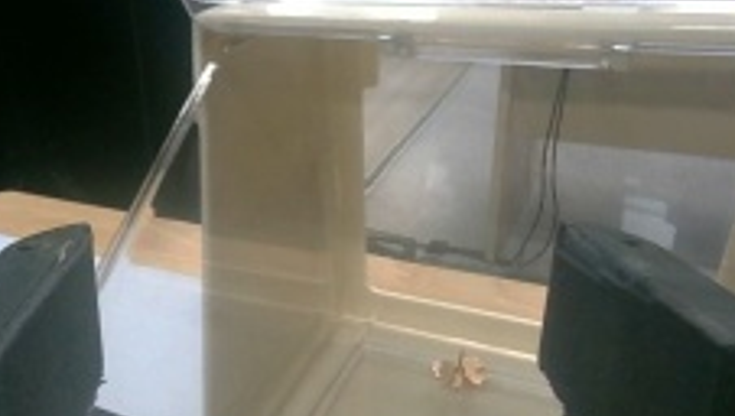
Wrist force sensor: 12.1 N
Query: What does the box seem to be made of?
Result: Clear plastic, perhaps acrylic.
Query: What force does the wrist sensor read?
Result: 12.1 N
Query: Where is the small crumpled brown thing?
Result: It is on the floor of the clear box, between the gripper's fingers.
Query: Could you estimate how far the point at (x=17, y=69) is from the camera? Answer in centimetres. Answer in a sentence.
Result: The camera is 130 centimeters from the point at (x=17, y=69).
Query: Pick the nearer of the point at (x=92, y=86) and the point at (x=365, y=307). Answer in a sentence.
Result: The point at (x=365, y=307) is the nearer one.
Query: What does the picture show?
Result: A gripper's two dark fingers face an open, see-through box with a small brown crumpled piece inside.
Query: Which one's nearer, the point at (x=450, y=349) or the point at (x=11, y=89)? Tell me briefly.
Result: the point at (x=450, y=349)
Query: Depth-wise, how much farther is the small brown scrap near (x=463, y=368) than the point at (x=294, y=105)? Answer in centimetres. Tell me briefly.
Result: Approximately 4 centimeters.
